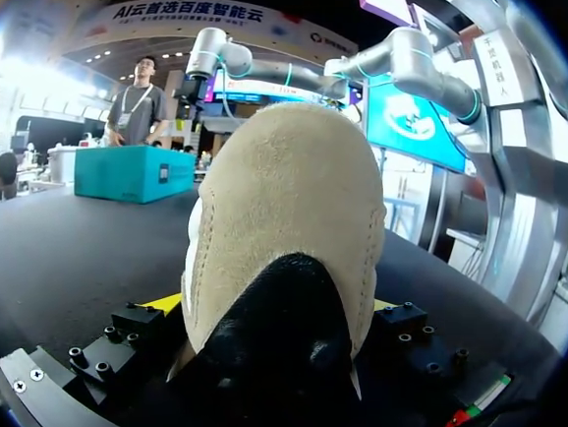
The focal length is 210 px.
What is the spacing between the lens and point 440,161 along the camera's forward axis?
136.7cm

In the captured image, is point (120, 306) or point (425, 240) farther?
point (425, 240)

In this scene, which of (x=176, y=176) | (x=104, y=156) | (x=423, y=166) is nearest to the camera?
(x=104, y=156)

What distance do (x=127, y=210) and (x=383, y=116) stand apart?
5.526ft

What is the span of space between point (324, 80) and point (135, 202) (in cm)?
75.5

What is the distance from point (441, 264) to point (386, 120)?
4.739ft

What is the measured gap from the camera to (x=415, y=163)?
9.894ft

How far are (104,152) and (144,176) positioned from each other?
0.156m

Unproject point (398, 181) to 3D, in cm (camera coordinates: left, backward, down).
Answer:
(-219.3, -351.9, -60.9)

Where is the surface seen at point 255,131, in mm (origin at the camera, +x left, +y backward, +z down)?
(8, -55, -23)

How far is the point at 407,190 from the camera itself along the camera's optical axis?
10.616ft

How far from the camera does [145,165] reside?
0.400 metres

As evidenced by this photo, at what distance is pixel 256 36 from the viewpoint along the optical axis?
17.419ft

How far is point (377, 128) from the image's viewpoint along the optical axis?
138.8cm

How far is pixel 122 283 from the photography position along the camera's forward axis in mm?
130

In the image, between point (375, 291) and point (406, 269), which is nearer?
point (375, 291)

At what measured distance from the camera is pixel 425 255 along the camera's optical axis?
33.5 cm

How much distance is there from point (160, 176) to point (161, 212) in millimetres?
164

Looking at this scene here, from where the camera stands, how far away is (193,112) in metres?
0.603

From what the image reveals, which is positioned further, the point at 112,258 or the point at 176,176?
the point at 176,176

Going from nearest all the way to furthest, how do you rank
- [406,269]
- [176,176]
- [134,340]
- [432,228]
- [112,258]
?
1. [134,340]
2. [112,258]
3. [406,269]
4. [176,176]
5. [432,228]

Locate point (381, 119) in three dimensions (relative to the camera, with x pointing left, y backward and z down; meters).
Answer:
(-0.768, -1.372, -0.725)

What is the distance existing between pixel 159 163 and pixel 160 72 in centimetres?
784.0
